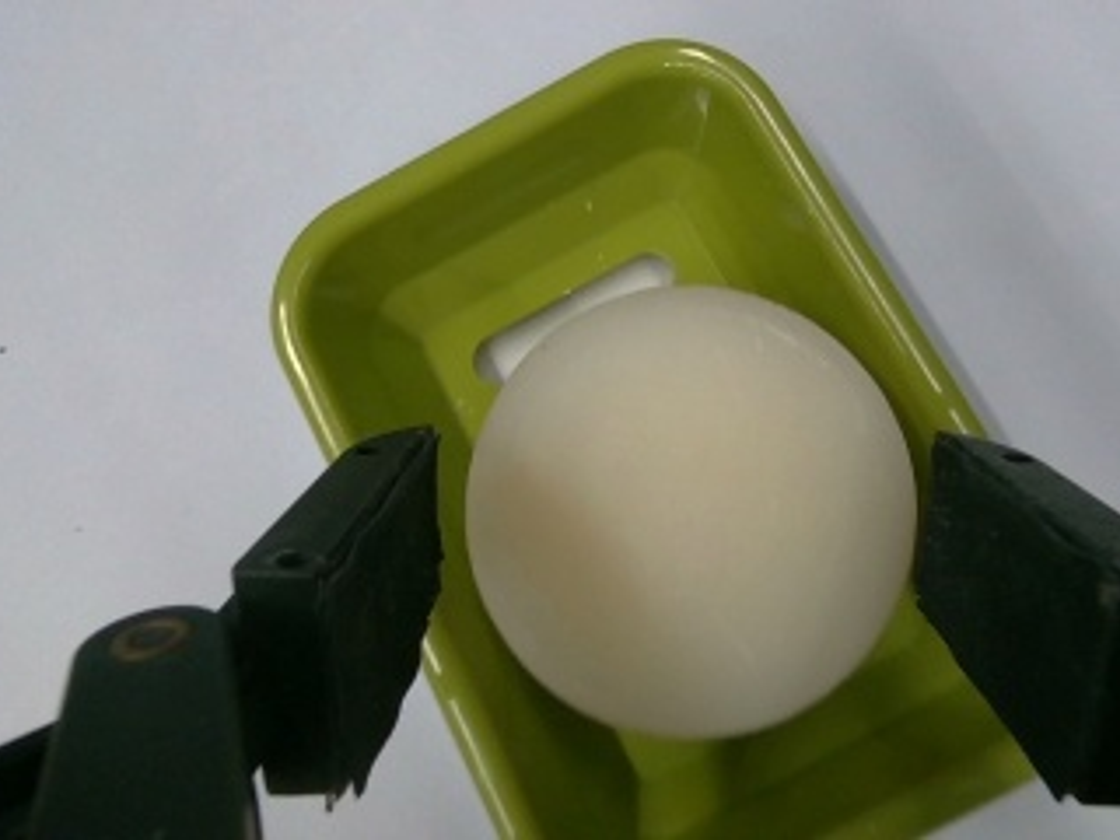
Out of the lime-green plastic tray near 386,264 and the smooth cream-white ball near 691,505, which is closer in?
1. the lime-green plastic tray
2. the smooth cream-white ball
2
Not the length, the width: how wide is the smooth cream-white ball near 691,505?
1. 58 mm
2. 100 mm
1
